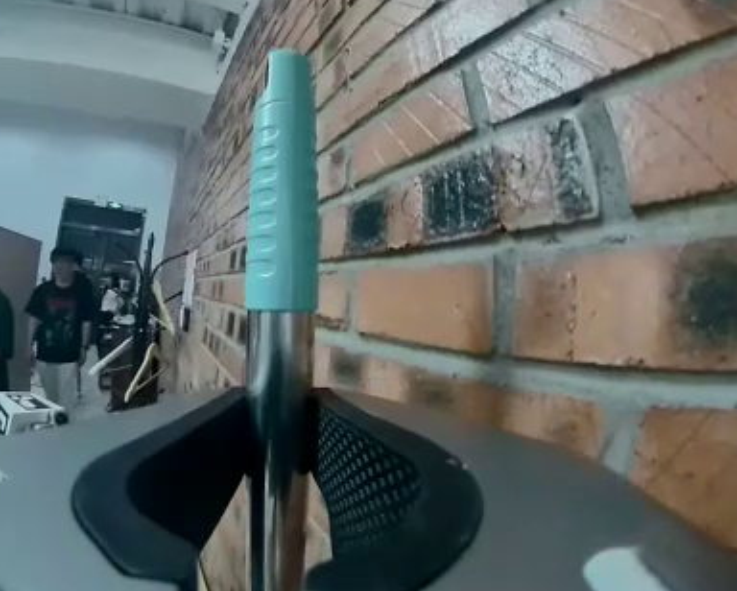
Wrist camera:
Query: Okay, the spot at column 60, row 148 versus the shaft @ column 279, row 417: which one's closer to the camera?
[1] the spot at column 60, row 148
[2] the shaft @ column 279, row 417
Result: [2] the shaft @ column 279, row 417
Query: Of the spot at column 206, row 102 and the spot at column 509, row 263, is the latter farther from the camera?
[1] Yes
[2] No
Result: [2] No
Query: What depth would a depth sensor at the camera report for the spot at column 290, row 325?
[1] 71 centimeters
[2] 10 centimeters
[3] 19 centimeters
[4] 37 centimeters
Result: [2] 10 centimeters
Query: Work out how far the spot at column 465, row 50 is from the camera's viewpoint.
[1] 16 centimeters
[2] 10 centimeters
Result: [1] 16 centimeters
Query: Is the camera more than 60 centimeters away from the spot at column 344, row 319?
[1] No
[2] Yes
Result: [1] No
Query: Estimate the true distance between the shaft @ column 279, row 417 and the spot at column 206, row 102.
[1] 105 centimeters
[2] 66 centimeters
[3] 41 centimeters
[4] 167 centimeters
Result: [4] 167 centimeters
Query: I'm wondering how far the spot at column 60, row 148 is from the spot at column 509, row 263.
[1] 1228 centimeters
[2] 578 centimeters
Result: [2] 578 centimeters
